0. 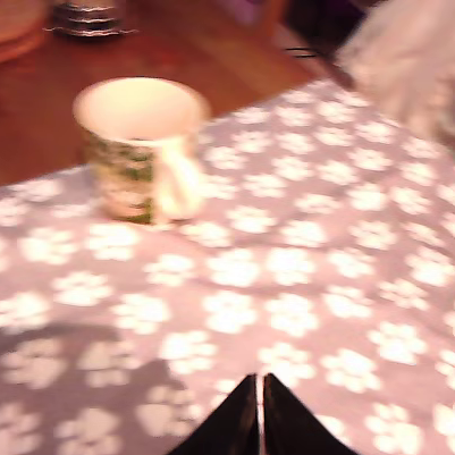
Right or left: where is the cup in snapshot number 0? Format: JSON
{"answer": "left"}
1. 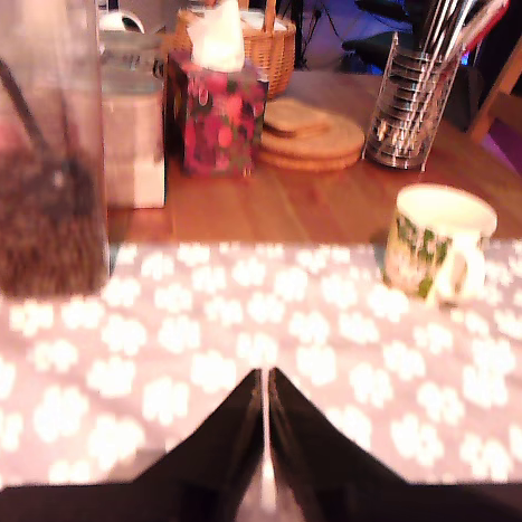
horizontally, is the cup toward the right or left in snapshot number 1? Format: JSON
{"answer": "right"}
